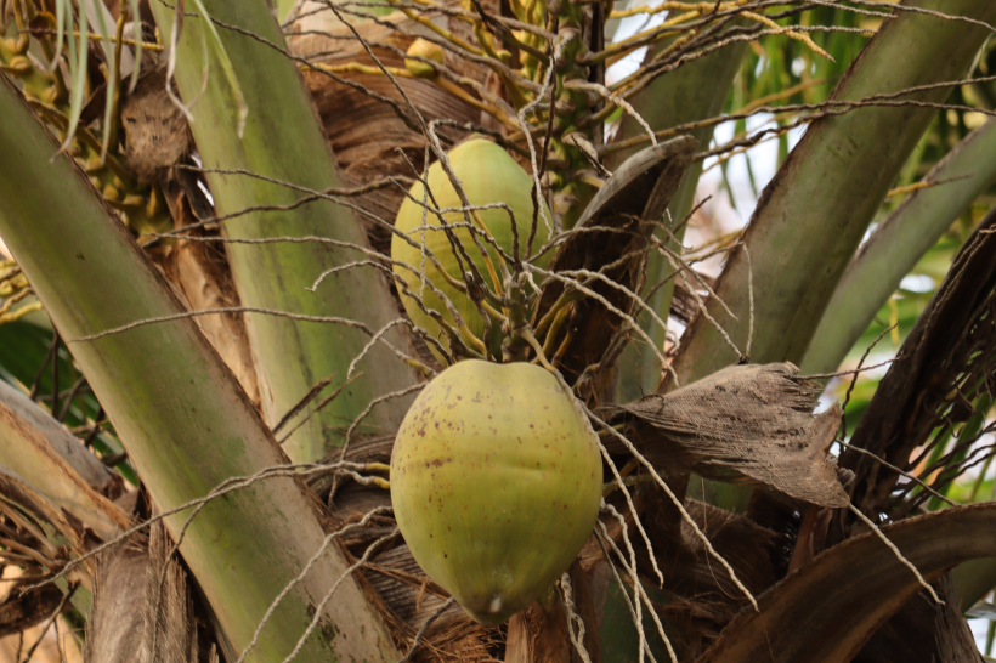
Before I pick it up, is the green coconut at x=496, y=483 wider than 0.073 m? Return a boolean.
true
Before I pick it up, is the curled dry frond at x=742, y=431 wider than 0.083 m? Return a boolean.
true
